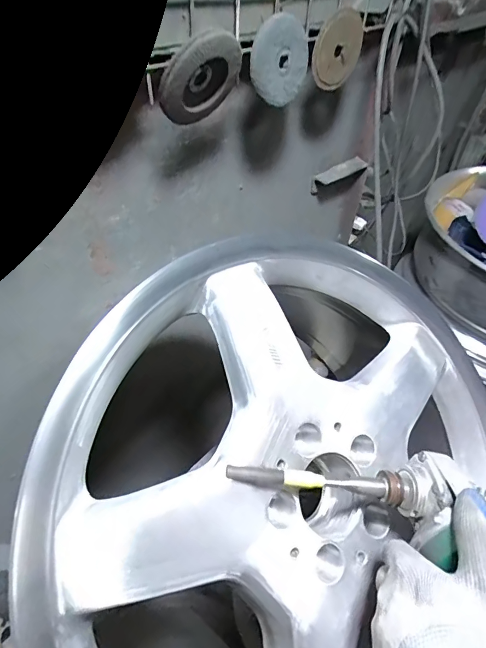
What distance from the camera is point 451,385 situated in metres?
0.485

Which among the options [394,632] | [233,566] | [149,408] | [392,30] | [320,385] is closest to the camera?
[394,632]

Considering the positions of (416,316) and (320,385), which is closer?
(320,385)

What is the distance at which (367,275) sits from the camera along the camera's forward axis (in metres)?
0.450

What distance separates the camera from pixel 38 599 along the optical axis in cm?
25.1

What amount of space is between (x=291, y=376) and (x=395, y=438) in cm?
13.5

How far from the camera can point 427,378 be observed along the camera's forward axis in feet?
1.513

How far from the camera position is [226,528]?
314 millimetres

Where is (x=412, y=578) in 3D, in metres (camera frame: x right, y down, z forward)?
(0.117, 0.176, 0.270)

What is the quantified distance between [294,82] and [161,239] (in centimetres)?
26.2

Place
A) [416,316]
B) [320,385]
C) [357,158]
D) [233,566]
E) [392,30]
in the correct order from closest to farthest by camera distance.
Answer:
[233,566] < [320,385] < [416,316] < [392,30] < [357,158]

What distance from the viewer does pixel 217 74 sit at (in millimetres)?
401

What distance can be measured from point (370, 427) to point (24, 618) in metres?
0.322

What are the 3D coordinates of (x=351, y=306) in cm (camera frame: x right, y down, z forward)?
(13.5, -2.2, 48.7)

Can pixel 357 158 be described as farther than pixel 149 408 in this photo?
No

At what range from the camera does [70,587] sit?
0.264 metres

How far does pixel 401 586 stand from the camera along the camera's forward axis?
269mm

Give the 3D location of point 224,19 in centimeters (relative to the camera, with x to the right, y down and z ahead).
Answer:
(-1.9, -31.0, 39.8)

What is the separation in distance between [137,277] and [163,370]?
304mm

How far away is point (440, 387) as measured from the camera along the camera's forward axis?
0.493 metres

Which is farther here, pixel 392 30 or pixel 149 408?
pixel 149 408

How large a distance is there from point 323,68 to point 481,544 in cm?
52.3

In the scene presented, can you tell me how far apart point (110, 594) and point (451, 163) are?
119.6cm
